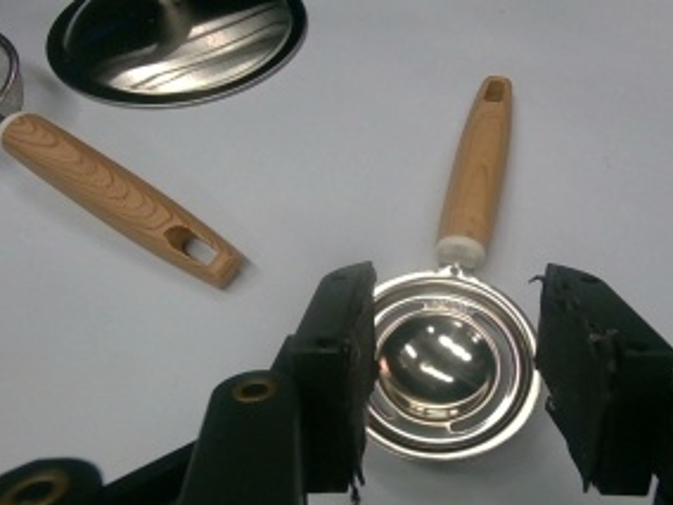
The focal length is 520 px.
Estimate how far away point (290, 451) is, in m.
0.060
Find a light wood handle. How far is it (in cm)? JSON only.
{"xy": [477, 167], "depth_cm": 22.7}
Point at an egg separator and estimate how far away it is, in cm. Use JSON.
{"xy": [434, 361], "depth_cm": 18.0}
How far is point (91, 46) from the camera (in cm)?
28.9
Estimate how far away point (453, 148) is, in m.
0.258
